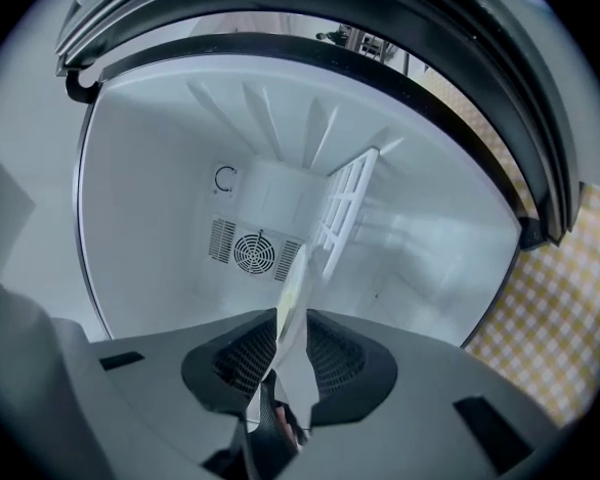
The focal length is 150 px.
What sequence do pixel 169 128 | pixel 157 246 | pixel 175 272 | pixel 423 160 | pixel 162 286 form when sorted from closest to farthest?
pixel 423 160 → pixel 169 128 → pixel 157 246 → pixel 162 286 → pixel 175 272

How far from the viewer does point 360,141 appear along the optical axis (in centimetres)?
9.2

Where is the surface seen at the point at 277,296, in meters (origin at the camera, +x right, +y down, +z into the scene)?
(-0.046, 0.119, 0.314)

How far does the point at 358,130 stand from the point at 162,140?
0.21 meters

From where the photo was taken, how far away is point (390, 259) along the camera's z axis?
270mm

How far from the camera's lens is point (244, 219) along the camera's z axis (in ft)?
0.89

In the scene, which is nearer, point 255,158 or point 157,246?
point 157,246

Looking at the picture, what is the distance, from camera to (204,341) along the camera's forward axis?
0.05 metres

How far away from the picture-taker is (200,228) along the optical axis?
0.899ft

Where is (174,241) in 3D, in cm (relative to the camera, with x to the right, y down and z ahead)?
(-21.4, 0.3, 21.9)

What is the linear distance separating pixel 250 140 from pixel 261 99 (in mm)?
96

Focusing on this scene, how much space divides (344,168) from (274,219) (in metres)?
0.16

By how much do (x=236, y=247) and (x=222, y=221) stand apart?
5.5cm

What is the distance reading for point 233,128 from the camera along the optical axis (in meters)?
0.12

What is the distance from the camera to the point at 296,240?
11.14 inches

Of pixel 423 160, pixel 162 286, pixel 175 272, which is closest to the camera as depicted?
pixel 423 160

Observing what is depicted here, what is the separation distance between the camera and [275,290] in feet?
1.02

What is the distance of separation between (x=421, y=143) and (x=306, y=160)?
138mm

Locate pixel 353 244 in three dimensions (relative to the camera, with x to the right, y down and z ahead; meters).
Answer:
(0.102, 0.008, 0.285)

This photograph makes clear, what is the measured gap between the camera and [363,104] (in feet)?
0.19

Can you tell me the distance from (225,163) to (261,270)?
21.3 centimetres

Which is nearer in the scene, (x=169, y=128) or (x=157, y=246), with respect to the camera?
(x=169, y=128)

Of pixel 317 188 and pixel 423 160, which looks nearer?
pixel 423 160
